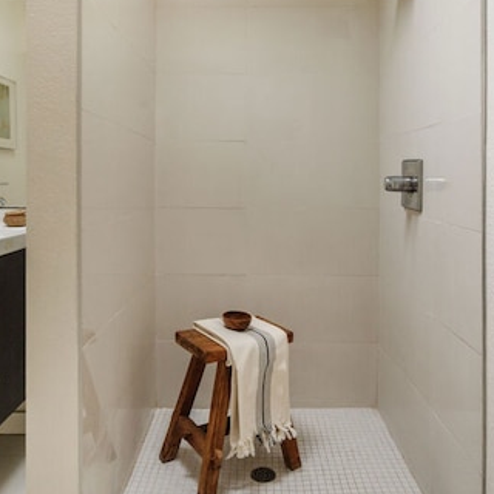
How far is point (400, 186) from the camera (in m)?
1.640
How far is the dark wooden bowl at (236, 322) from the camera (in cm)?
170.4
